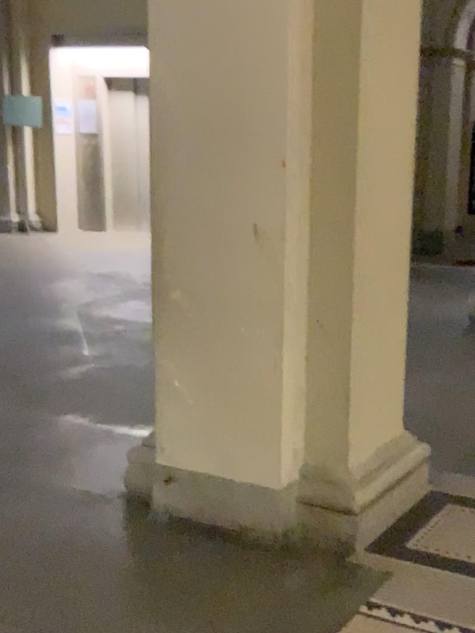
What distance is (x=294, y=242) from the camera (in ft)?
11.6

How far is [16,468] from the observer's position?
172 inches

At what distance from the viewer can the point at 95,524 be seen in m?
3.82

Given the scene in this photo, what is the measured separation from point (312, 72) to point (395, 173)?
1.63 ft

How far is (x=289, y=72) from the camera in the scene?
3.43 m

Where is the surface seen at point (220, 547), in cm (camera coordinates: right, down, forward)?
(-6, 85, 363)

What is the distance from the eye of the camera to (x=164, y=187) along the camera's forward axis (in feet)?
12.0

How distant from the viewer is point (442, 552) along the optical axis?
11.6 ft

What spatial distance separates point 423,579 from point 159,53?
2.05 m

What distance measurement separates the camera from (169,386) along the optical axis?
12.5ft

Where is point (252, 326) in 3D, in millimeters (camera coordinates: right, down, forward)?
(54, 35, 3545)

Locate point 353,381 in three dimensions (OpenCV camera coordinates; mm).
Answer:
(446, 249, 3765)

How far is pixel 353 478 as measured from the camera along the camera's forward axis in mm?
3742

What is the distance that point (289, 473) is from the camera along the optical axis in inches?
144
